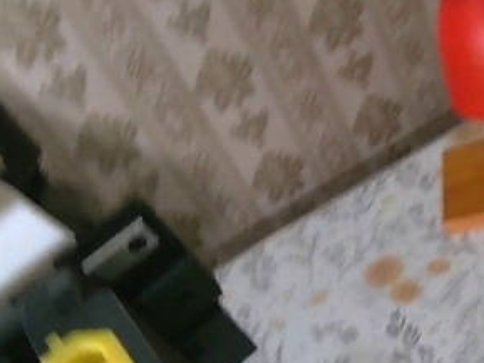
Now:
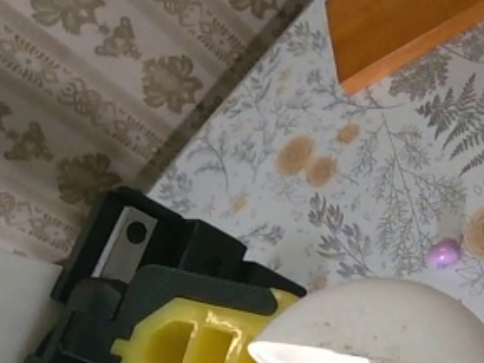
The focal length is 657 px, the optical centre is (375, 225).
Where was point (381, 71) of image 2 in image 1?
[482, 222]
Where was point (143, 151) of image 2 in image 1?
[232, 226]
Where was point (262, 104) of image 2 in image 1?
[360, 218]
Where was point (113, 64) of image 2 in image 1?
[238, 145]
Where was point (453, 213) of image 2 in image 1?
out of view
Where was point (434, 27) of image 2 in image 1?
out of view
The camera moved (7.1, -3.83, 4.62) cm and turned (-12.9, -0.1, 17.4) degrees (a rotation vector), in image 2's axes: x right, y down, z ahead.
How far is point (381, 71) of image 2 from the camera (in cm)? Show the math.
Match in image 1: (482, 222)
Lens distortion: small
With the camera's turn undone = (482, 222) rotated by (12.9, 0.1, -17.4) degrees = (458, 40)
Shift in x = 458 − 381 = 77 px
Pixels from centre = 458 − 375 = 83 px
Depth = (focal length × move right − pixels from centre × move ahead) / shift = (657 × 7.1 − 83 × 4.62) / 77 = (4664.7 − 383.46) / 77 = 4281.24 / 77 = 55.6 cm
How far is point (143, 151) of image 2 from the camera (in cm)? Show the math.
Match in image 1: (232, 226)
Lens distortion: small
With the camera's turn undone = (232, 226) rotated by (12.9, 0.1, -17.4) degrees = (215, 122)
Shift in x = 215 − 143 = 72 px
Pixels from centre = 215 − 375 = -160 px
Depth = (focal length × move right − pixels from centre × move ahead) / shift = (657 × 7.1 − (-160) × 4.62) / 72 = (4664.7 − (-739.2)) / 72 = 5403.9 / 72 = 75.1 cm
